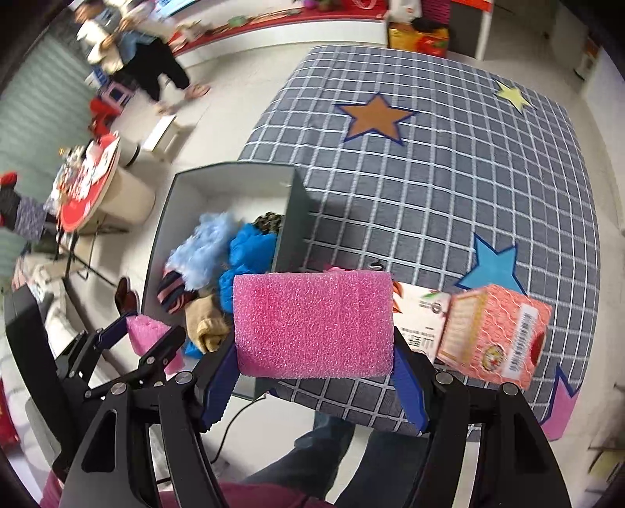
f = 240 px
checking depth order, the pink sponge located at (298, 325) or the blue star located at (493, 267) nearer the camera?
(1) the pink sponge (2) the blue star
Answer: 1
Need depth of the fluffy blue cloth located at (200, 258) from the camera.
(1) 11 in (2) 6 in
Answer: 1
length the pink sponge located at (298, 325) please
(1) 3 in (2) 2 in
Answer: 1
